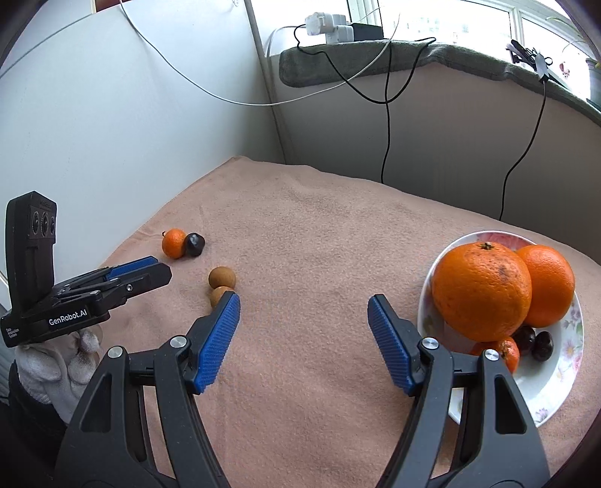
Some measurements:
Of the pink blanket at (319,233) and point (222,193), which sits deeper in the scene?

Point (222,193).

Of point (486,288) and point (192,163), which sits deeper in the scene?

Point (192,163).

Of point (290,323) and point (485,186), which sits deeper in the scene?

Point (485,186).

